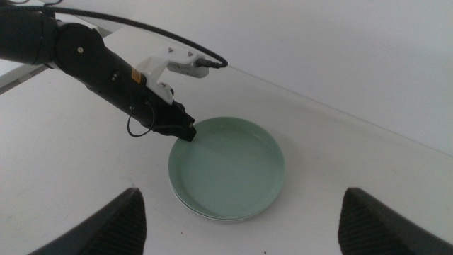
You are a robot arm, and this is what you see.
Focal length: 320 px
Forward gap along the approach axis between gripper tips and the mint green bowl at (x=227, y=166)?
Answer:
392 millimeters
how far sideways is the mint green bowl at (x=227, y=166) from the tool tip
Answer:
left by 7 millimeters
